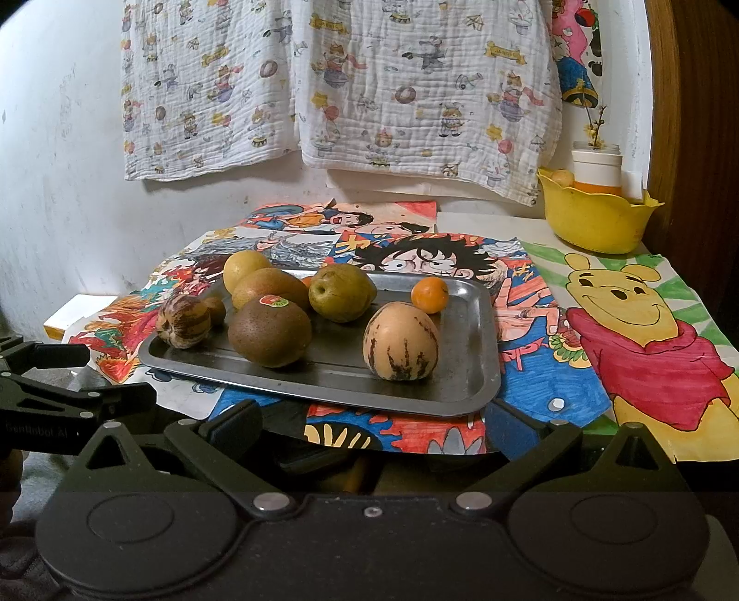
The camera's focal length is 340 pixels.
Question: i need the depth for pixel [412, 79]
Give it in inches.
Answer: About 19.1 in from the camera.

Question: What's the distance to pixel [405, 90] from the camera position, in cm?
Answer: 49.7 cm or so.

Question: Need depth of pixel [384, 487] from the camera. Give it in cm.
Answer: I'd say 17.9 cm.

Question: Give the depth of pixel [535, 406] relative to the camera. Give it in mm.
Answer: The depth is 190 mm.

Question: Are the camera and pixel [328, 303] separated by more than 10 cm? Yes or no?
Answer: yes

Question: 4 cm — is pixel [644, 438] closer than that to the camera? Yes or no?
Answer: no

